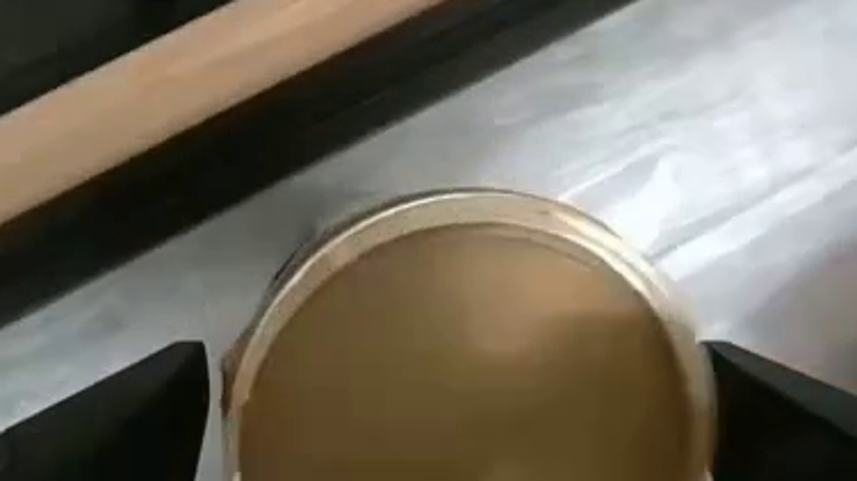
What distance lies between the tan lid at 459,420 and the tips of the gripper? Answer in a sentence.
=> From the end effector fingertips to the tan lid at 459,420 it is 1.5 centimetres.
